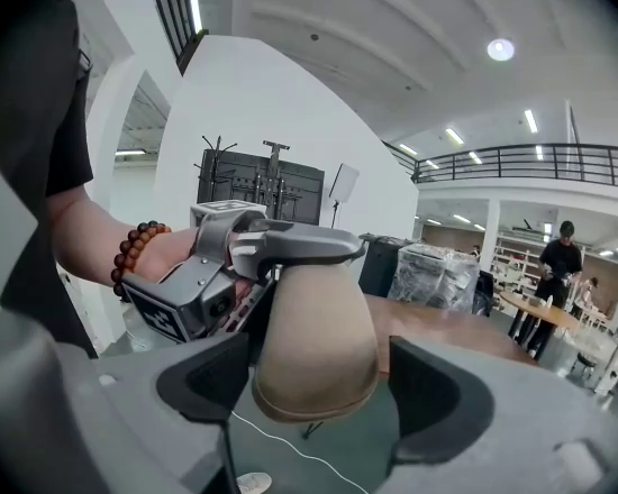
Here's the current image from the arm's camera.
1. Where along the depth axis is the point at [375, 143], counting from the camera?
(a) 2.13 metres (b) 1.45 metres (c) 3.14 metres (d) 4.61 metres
a
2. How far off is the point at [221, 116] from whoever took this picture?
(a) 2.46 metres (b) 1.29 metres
b
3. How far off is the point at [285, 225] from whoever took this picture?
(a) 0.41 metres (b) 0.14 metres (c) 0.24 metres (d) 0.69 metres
b
